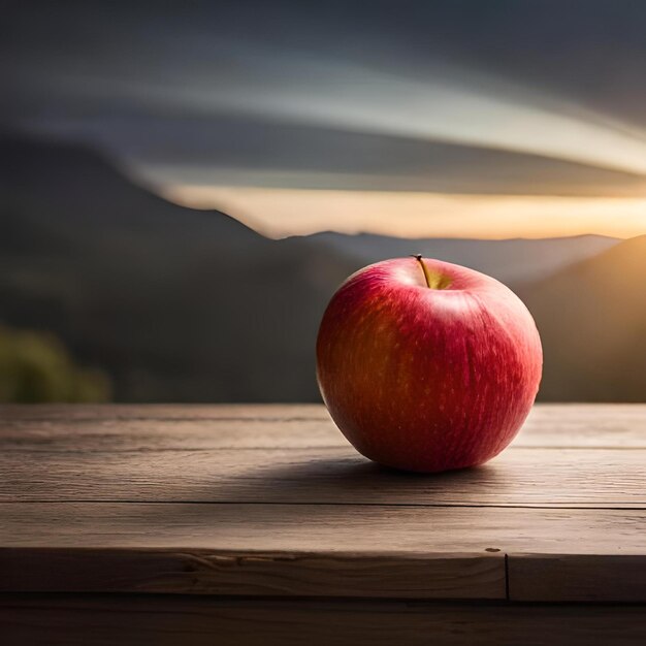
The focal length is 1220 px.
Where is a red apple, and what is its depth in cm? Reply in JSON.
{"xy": [428, 363], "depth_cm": 42.6}
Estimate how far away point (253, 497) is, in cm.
42.4
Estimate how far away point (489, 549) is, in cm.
37.8
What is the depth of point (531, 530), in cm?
39.2
